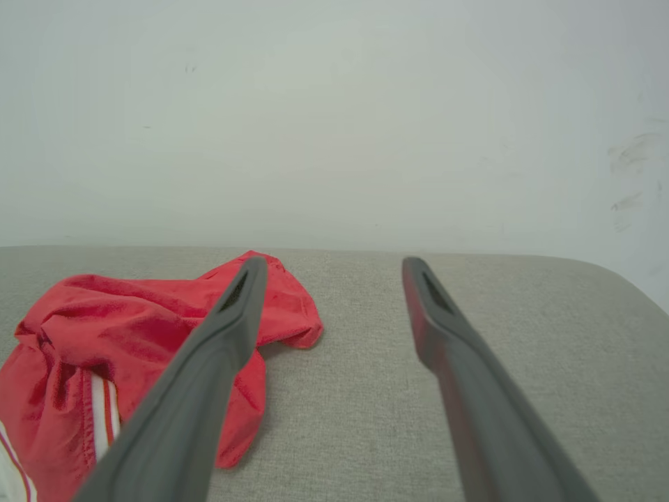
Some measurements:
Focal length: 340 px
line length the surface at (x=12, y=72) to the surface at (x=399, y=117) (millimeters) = 690
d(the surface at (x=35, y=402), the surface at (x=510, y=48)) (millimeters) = 672
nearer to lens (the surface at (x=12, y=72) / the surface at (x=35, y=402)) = surface at (x=35, y=402)
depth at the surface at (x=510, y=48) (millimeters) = 501
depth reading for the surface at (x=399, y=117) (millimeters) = 557
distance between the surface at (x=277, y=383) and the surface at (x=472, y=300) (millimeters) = 238
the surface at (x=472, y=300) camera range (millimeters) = 393
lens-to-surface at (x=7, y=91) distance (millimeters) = 582
